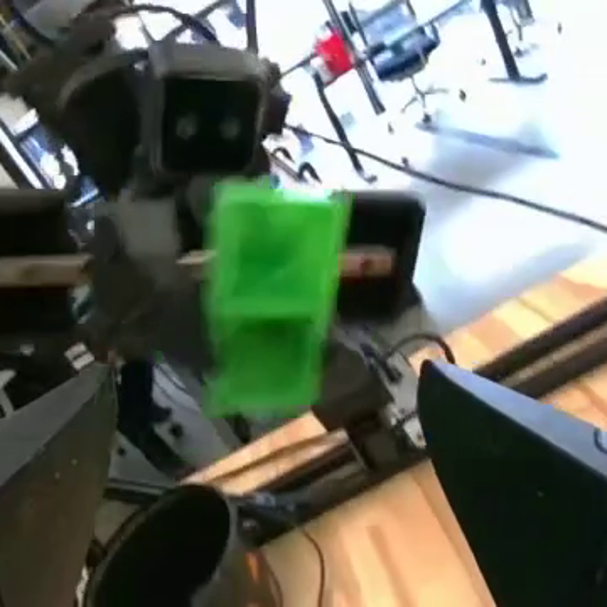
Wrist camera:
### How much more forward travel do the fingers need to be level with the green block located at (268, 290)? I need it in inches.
approx. 1.7 inches

